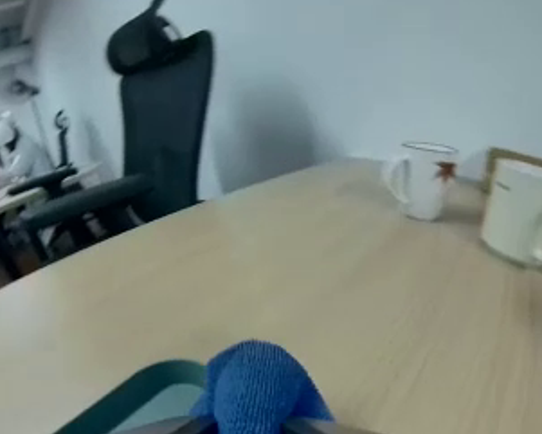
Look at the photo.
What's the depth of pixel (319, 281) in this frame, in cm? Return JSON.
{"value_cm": 23.1}

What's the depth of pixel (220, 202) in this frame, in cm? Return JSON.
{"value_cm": 45.2}

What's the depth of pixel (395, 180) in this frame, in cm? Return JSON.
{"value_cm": 35.2}

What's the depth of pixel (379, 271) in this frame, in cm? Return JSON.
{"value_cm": 24.3}

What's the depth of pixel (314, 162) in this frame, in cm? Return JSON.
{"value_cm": 87.1}

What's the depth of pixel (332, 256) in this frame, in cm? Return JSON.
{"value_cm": 27.2}

